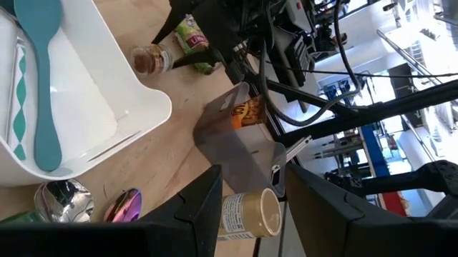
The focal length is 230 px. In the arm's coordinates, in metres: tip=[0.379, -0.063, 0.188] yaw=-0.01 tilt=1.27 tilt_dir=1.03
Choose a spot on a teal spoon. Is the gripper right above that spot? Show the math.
Teal spoon: at (39, 85)
Going straight down, the gripper lands at: (62, 218)
Gap right in the image ≈ -0.059 m
Gap up in the image ≈ 0.102 m
Image right, in the arm's axes = (cos(yaw), sin(yaw)) = (cos(-0.01), sin(-0.01)) = (1.000, -0.010)
Image up, in the arm's axes = (-sin(yaw), cos(yaw)) = (0.010, 1.000)
Move = gap right · image right + gap up · image up = -0.059 · (1.000, -0.010) + 0.102 · (0.010, 1.000) = (-0.058, 0.103) m
Target = tip + move = (0.379, -0.063) + (-0.058, 0.103) = (0.321, 0.040) m
Length of the move = √((-0.058)² + 0.103²) = 0.118 m
Lined up (within 0.02 m)? 0.118 ≥ 0.02, so no
